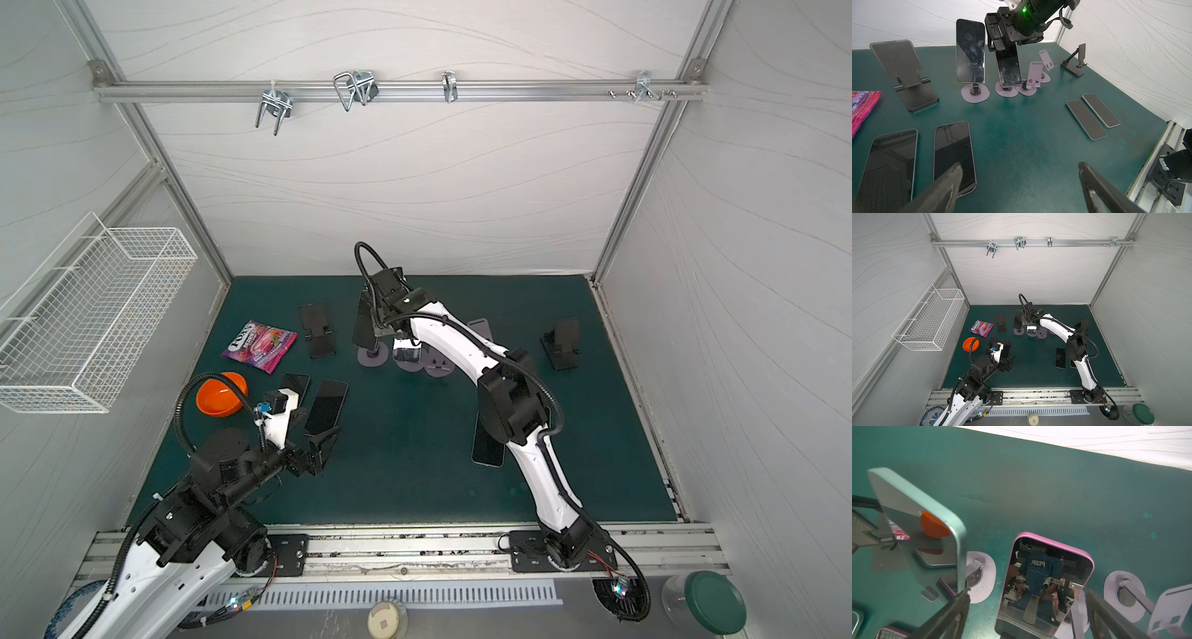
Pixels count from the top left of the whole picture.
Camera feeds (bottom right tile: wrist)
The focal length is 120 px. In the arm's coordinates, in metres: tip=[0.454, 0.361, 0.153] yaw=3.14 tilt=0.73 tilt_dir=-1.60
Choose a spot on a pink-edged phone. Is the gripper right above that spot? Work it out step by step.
Pink-edged phone: pixel (1045, 582)
Spot straight below the gripper: (1026, 591)
Gap right in the picture ≈ 0.018 m
Gap up in the picture ≈ 0.008 m
Picture right, in the arm's axes = (cos(yaw), sin(yaw)) = (cos(3.14), sin(3.14)) = (-1.000, 0.002)
Picture up, in the arm's axes = (-sin(yaw), cos(yaw)) = (-0.002, -1.000)
Move = gap right × picture right + gap up × picture up = 0.018 × (-1.000, 0.002) + 0.008 × (-0.002, -1.000) = (-0.018, -0.008) m
New position = tip + move = (0.454, 0.361) + (-0.018, -0.008) = (0.436, 0.353) m
Distance to move = √((-0.018)² + (-0.008)²) = 0.01970 m
Lined up (within 0.02 m)? 0.01970 < 0.02, so yes
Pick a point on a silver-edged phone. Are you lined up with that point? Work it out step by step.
Silver-edged phone: pixel (925, 529)
Spot straight below the gripper: (1026, 591)
Gap right in the picture ≈ -0.064 m
Gap up in the picture ≈ 0.045 m
Picture right, in the arm's axes = (cos(yaw), sin(yaw)) = (cos(3.14), sin(3.14)) = (-1.000, 0.002)
Picture up, in the arm's axes = (-sin(yaw), cos(yaw)) = (-0.002, -1.000)
Move = gap right × picture right + gap up × picture up = -0.064 × (-1.000, 0.002) + 0.045 × (-0.002, -1.000) = (0.064, -0.045) m
New position = tip + move = (0.454, 0.361) + (0.064, -0.045) = (0.518, 0.316) m
Distance to move = √(0.064² + (-0.045)²) = 0.078 m
Lined up (within 0.02 m)? 0.078 ≥ 0.02, so no
